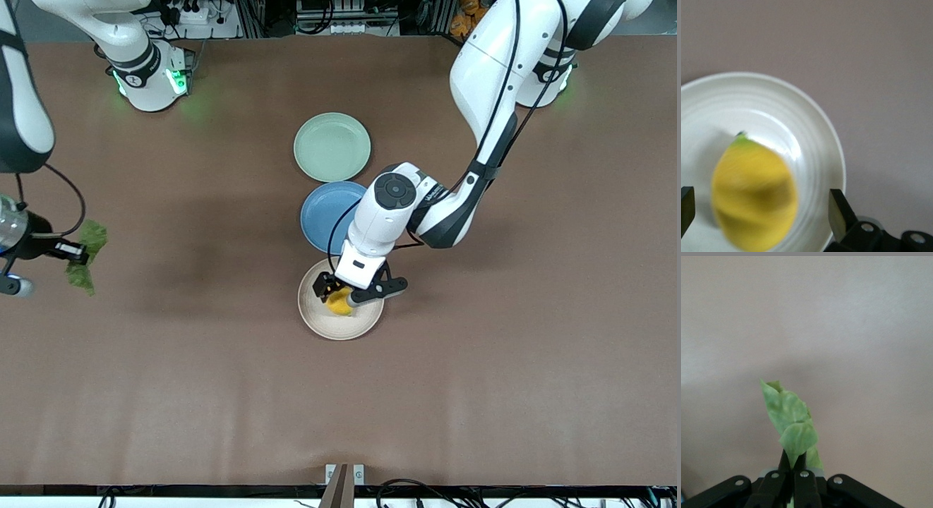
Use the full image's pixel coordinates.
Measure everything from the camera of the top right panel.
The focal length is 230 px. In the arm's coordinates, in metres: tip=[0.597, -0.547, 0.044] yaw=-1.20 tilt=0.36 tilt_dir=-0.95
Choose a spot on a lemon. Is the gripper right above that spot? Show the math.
Lemon: at (755, 195)
Going straight down, the gripper lands at: (757, 193)
Error right in the image ≈ -0.002 m
Error up in the image ≈ -0.002 m
Image right, in the arm's axes = (cos(yaw), sin(yaw)) = (cos(-1.20), sin(-1.20)) = (0.362, -0.932)
Image up, in the arm's axes = (-sin(yaw), cos(yaw)) = (0.932, 0.362)
Move = error right * image right + error up * image up = -0.002 * (0.362, -0.932) + (-0.002) * (0.932, 0.362) = (-0.003, 0.001) m
Target = tip + move = (0.597, -0.547) + (-0.003, 0.001) = (0.594, -0.546) m
Distance to move = sqrt((-0.003)^2 + 0.001^2) = 0.003 m
Lined up (within 0.02 m)? 0.003 < 0.02, so yes
